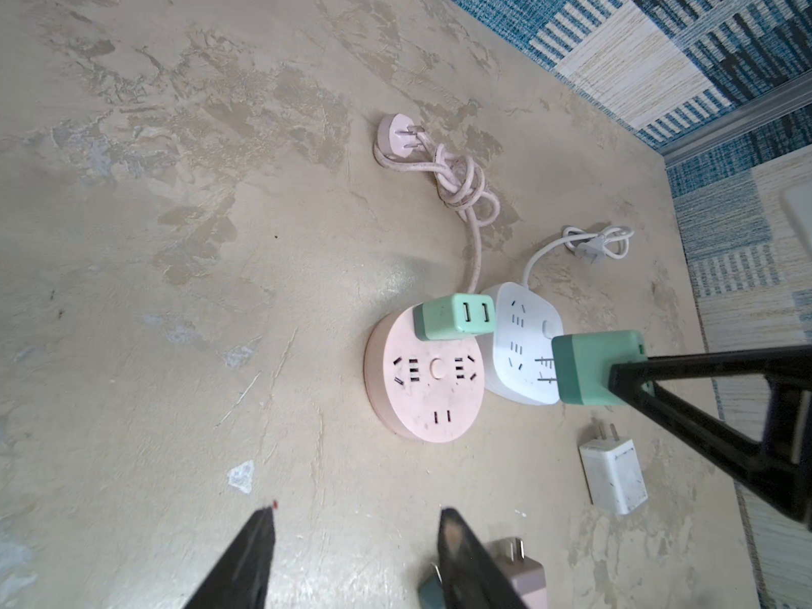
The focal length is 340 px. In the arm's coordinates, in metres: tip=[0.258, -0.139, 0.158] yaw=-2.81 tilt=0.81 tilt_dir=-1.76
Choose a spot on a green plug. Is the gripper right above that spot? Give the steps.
Green plug: pixel (459, 315)
Spot straight below the gripper: (249, 424)
Error right in the image: about 0.119 m
Error up in the image: about 0.065 m
Image right, in the arm's axes = (cos(yaw), sin(yaw)) = (cos(-2.81), sin(-2.81)) = (-0.946, -0.326)
Image up, in the arm's axes = (-sin(yaw), cos(yaw)) = (0.326, -0.946)
Move = error right * image right + error up * image up = 0.119 * (-0.946, -0.326) + 0.065 * (0.326, -0.946) = (-0.091, -0.100) m
New position = tip + move = (0.258, -0.139) + (-0.091, -0.100) = (0.167, -0.239) m
Length of the move = sqrt((-0.091)^2 + (-0.100)^2) = 0.135 m
Lined up (within 0.02 m)? 0.135 >= 0.02, so no
